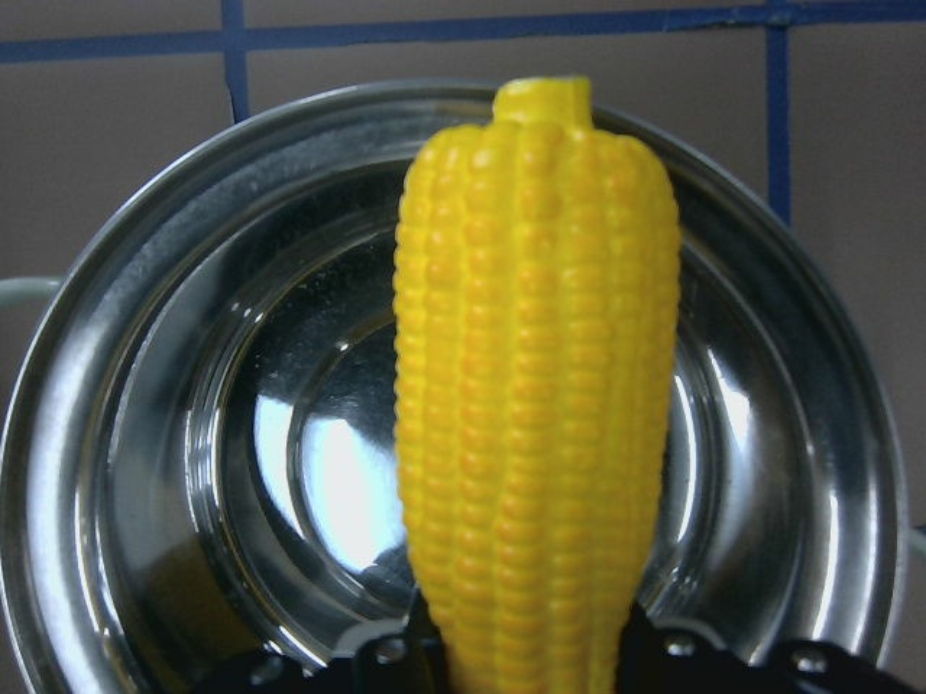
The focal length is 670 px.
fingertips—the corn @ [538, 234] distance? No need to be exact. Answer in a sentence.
It measures 0.09 meters.

